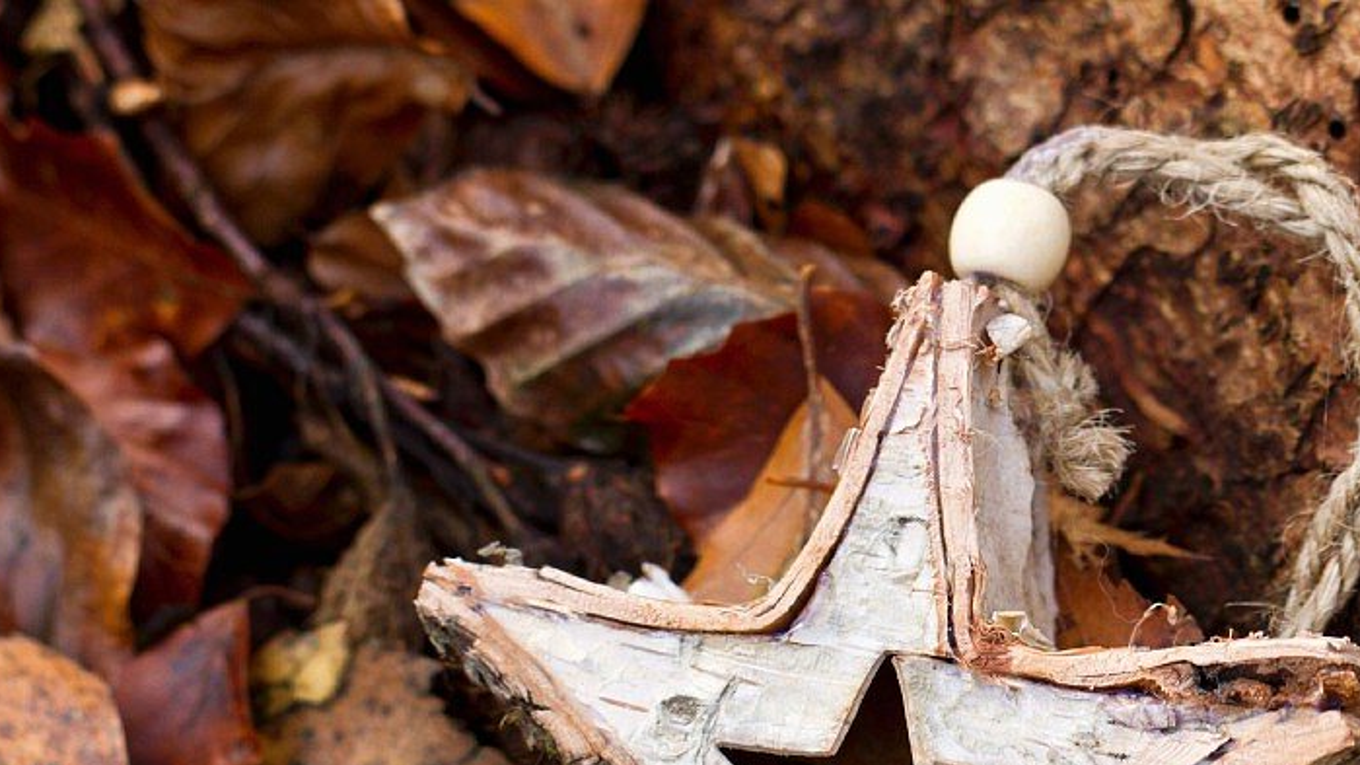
The distance of the brown beech leaf at (x=121, y=331) from the knotted twine at (x=1300, y=610) is about 0.14 m.
Between the knotted twine at (x=1300, y=610) and the brown beech leaf at (x=121, y=331), the one more in the foreground is the knotted twine.
